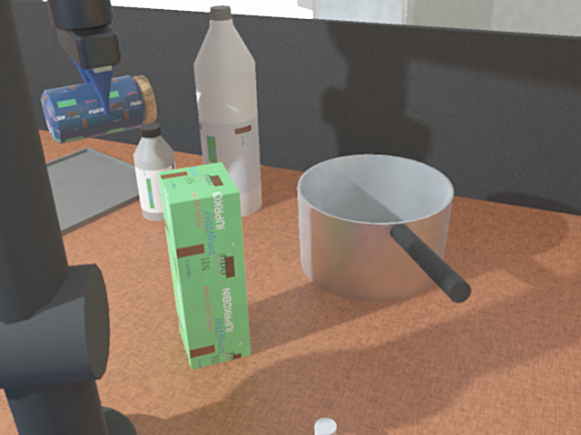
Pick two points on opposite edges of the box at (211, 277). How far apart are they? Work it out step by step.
Real size ~ 21.7 cm
Edge pixels: (196, 166), (223, 360)
Size in pixels = sqrt((223 - 196)**2 + (360 - 166)**2) = 196 px
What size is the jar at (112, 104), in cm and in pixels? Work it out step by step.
Real size ~ 13.2 cm
Edge pixels: (45, 118), (153, 97)
Size in pixels = sqrt((153 - 45)**2 + (118 - 97)**2) = 110 px
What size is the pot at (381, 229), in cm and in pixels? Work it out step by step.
Real size ~ 18.6 cm
Edge pixels: (300, 229), (448, 229)
Size in pixels = 448 - 300 = 148 px
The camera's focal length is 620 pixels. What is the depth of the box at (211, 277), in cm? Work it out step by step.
Depth = focal length * real size / size in pixels = 620 * 21.7 / 196 = 68.6 cm
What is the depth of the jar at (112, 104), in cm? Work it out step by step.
Depth = focal length * real size / size in pixels = 620 * 13.2 / 110 = 74.4 cm
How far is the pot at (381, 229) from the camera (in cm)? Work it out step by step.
Depth = focal length * real size / size in pixels = 620 * 18.6 / 148 = 77.9 cm
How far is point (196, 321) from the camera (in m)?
0.654
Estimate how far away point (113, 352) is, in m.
0.711
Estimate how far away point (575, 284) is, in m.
0.807
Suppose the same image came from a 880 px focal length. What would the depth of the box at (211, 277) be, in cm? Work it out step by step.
Depth = focal length * real size / size in pixels = 880 * 21.7 / 196 = 97.4 cm
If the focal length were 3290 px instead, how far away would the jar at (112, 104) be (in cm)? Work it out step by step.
Depth = focal length * real size / size in pixels = 3290 * 13.2 / 110 = 394.8 cm
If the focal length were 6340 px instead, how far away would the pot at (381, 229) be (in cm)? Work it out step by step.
Depth = focal length * real size / size in pixels = 6340 * 18.6 / 148 = 796.8 cm
